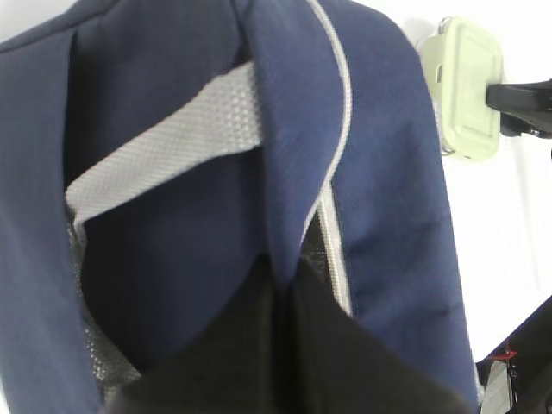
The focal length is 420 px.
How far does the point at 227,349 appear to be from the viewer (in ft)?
0.234

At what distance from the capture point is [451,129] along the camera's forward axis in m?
0.415

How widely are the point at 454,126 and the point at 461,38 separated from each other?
3.52 inches

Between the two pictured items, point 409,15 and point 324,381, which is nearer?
point 324,381

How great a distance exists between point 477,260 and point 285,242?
48.2 cm

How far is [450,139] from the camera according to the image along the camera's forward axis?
1.361 ft

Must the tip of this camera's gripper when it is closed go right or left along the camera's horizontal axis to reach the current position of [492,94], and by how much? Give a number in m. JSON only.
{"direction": "right", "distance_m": 0.222}

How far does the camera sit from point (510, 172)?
1.841ft

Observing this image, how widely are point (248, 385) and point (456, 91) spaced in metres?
0.424

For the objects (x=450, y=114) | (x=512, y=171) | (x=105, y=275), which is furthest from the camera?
(x=512, y=171)

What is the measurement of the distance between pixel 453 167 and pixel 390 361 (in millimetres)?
472

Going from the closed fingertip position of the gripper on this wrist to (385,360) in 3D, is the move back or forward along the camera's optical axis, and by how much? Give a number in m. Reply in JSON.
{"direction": "back", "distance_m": 0.050}

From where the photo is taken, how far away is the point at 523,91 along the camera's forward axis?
0.426m

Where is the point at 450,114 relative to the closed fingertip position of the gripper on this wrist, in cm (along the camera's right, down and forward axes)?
(16.7, -10.8, 29.5)

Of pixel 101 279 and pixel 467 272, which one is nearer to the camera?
pixel 101 279

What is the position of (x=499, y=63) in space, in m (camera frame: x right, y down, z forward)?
(0.241, -0.139, 0.462)

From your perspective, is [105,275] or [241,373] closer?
[241,373]

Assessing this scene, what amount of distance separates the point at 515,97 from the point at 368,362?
44.4cm

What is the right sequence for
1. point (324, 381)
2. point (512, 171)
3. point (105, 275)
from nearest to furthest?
point (324, 381) → point (105, 275) → point (512, 171)

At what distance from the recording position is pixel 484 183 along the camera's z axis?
53.0cm

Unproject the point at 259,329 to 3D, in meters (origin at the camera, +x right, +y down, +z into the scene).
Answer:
(-0.003, 0.025, 0.079)

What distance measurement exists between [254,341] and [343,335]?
0.65 inches

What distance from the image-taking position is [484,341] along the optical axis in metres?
0.517

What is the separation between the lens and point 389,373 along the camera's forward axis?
65mm

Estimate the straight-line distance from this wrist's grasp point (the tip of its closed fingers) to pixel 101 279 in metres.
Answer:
0.068

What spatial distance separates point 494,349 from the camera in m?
0.528

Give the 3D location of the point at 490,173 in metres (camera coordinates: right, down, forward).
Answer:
(0.269, -0.023, 0.537)
